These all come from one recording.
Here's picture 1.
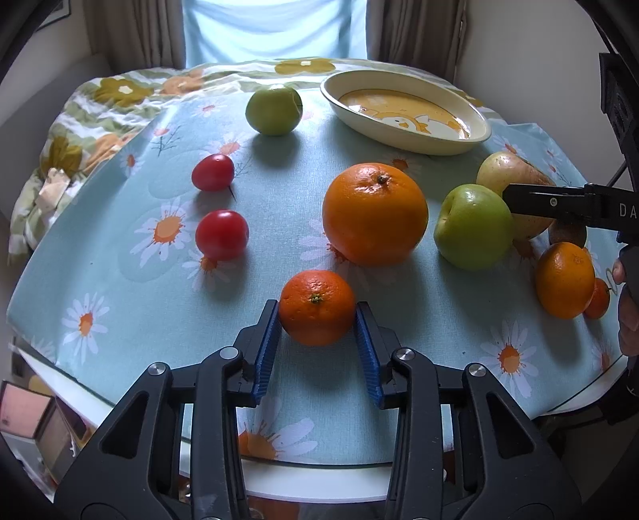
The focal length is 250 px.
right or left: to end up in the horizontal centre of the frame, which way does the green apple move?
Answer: Left.
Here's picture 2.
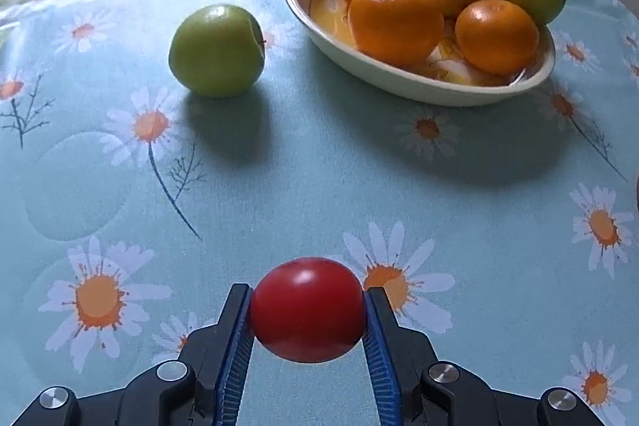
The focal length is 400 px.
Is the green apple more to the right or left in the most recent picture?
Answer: Left.
